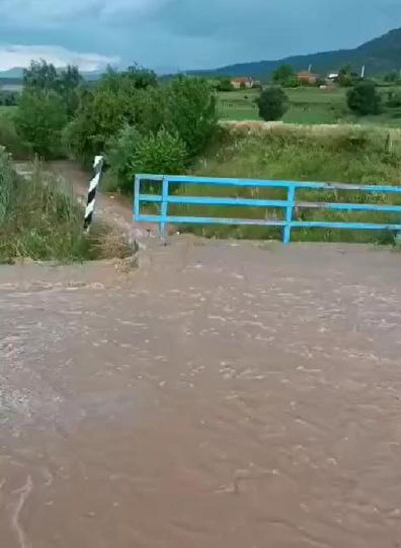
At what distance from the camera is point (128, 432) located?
5.11 metres

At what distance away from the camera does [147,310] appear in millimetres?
8289

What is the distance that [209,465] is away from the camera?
15.4 ft

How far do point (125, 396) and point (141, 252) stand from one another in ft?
17.5

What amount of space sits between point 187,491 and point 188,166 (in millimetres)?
16782

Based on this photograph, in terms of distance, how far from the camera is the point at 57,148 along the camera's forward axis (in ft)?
101

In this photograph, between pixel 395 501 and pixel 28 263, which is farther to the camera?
pixel 28 263

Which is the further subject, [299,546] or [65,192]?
[65,192]

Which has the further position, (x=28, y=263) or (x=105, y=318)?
(x=28, y=263)

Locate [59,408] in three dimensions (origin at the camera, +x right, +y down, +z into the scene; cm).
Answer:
(-100, 95, 554)

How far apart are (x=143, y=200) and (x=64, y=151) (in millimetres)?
19930

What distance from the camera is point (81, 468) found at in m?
4.63

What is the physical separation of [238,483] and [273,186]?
7.75 m

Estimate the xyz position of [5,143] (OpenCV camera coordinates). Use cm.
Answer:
(-761, -508, 3047)

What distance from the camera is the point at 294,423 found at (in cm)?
535

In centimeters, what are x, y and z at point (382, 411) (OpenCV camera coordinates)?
(131, 99, 561)

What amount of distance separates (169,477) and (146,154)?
1483 cm

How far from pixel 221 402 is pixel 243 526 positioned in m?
1.66

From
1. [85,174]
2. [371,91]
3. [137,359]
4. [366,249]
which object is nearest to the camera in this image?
[137,359]

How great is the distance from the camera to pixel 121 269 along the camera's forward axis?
10.1 metres

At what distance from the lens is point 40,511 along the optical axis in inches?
164

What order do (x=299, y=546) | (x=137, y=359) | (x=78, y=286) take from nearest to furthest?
(x=299, y=546), (x=137, y=359), (x=78, y=286)

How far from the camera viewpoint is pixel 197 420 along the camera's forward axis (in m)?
5.36
